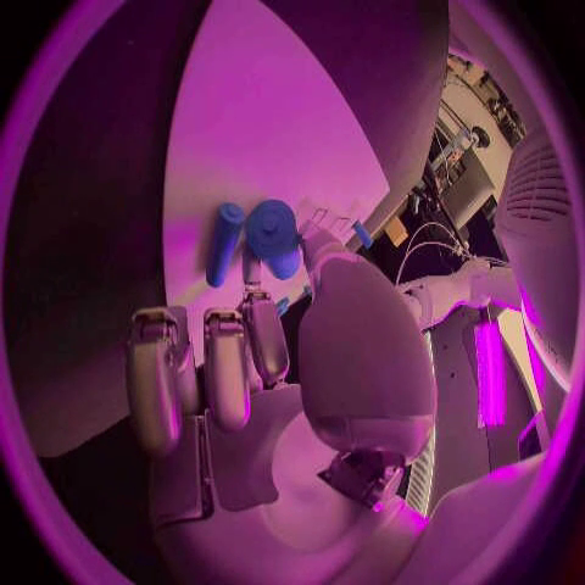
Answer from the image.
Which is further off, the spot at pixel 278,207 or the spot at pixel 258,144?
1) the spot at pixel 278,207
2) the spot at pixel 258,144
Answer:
1
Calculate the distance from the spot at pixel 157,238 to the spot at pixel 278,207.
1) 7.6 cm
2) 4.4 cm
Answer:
1
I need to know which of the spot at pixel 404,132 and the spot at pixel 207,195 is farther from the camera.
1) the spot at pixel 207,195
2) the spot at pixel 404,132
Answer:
2
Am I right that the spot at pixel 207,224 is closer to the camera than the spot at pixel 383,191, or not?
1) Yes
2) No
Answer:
1
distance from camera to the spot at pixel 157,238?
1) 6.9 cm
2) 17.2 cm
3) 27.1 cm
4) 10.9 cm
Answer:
1
